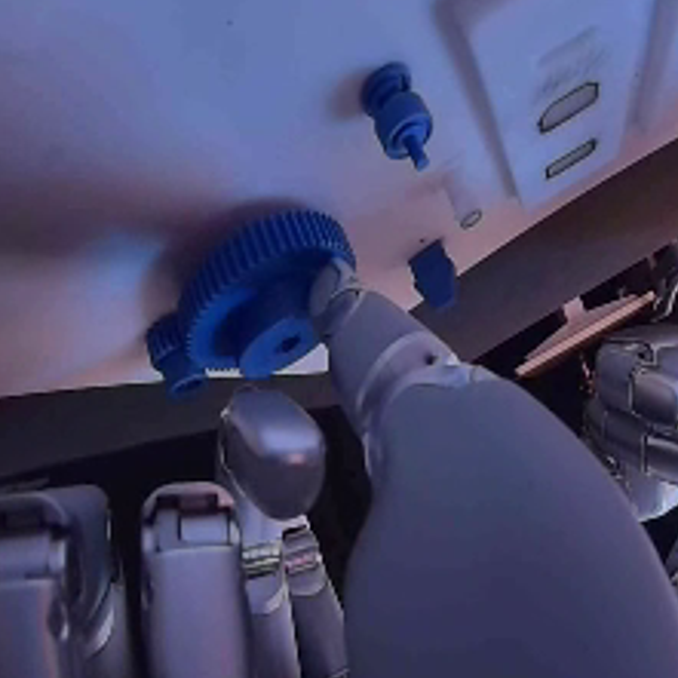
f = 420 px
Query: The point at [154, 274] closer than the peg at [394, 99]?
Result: No.
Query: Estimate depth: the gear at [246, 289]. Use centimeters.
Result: About 12.8 cm.
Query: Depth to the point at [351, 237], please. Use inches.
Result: About 6.4 in.
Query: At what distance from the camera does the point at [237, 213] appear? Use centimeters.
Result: About 12.0 cm.
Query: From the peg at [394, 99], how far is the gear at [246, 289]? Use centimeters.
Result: About 6.2 cm.
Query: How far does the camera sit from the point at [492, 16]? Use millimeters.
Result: About 82 mm.
